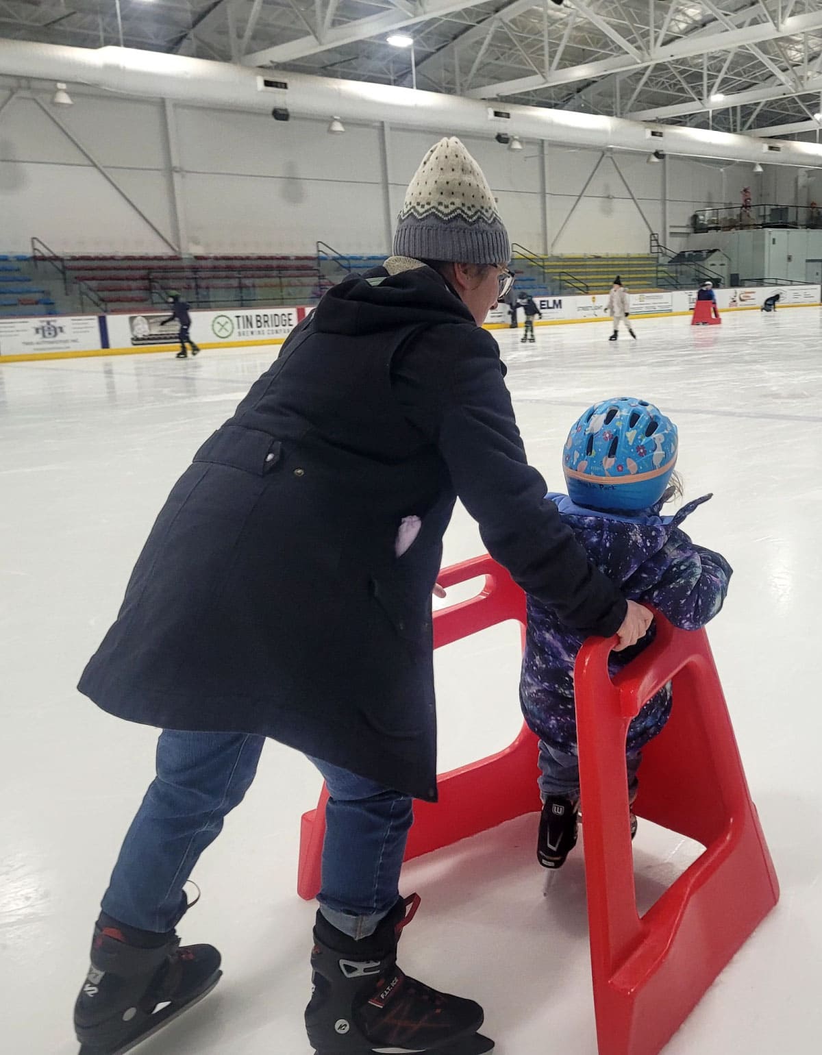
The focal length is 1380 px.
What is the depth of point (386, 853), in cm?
259.3
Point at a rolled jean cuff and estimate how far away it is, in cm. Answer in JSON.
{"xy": [353, 922], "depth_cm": 257.6}
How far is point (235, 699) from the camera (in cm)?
239.3
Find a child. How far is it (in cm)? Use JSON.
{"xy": [644, 575], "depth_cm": 271.2}
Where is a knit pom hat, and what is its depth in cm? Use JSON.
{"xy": [451, 211], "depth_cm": 254.4}
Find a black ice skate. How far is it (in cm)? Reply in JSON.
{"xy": [557, 830], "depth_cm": 301.4}
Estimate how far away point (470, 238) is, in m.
2.54
